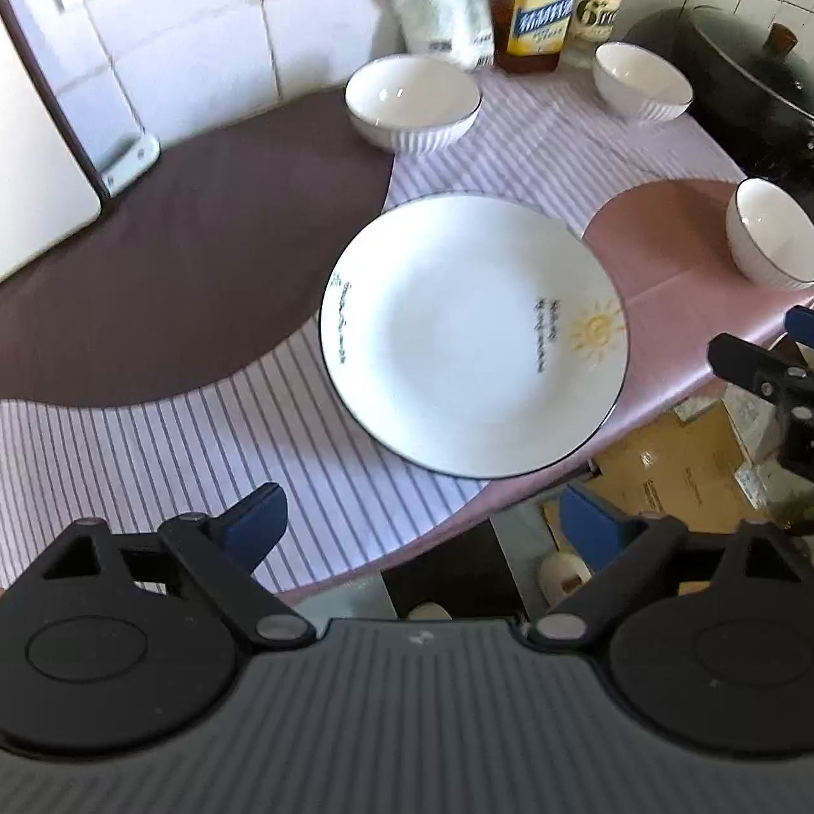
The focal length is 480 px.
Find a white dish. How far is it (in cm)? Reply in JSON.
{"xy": [475, 339], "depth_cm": 32.3}
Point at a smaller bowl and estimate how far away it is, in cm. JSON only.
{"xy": [407, 103], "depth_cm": 39.1}
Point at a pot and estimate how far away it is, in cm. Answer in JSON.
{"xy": [748, 80], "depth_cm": 36.3}
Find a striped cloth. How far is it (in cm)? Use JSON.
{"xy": [34, 469], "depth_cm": 29.2}
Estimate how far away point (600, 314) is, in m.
0.309
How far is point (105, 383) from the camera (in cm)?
32.0
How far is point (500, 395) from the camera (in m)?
0.306
